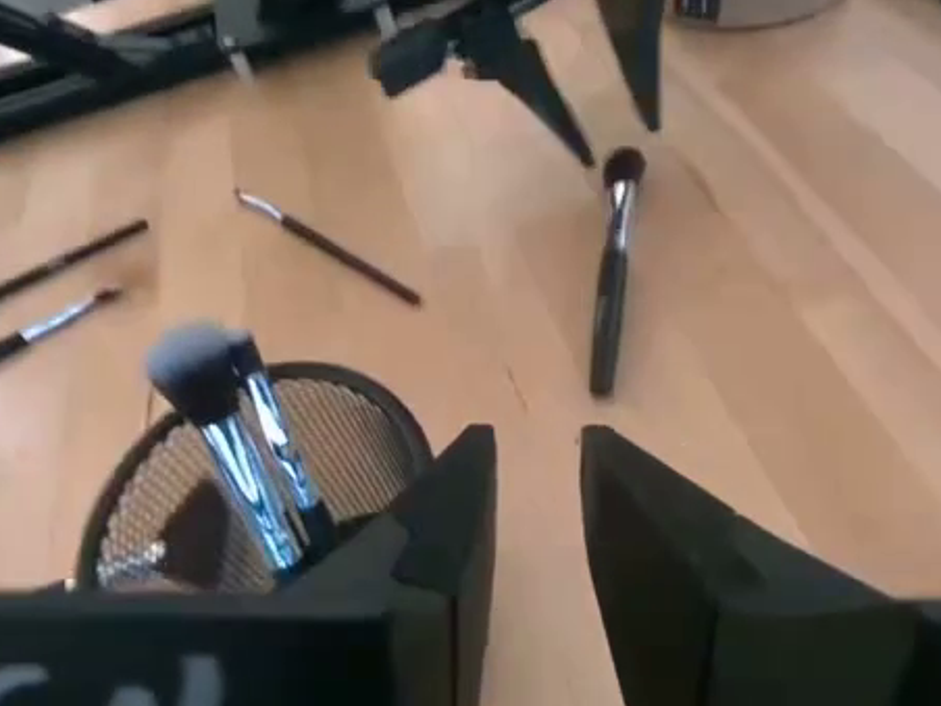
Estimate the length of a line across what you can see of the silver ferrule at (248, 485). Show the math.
Actual size: about 4.5 cm
Endpoints: (219, 421), (287, 569)
Size in pixels = sqrt((287 - 219)^2 + (569 - 421)^2) = 163 px
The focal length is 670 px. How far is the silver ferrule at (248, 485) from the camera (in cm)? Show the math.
Distance = focal length * actual size / size in pixels = 670 * 4.5 / 163 = 18.5 cm
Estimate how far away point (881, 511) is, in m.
0.231
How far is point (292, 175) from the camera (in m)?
0.400
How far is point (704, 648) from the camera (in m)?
0.063
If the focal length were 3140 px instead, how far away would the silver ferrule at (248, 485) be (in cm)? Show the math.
Distance = focal length * actual size / size in pixels = 3140 * 4.5 / 163 = 86.7 cm
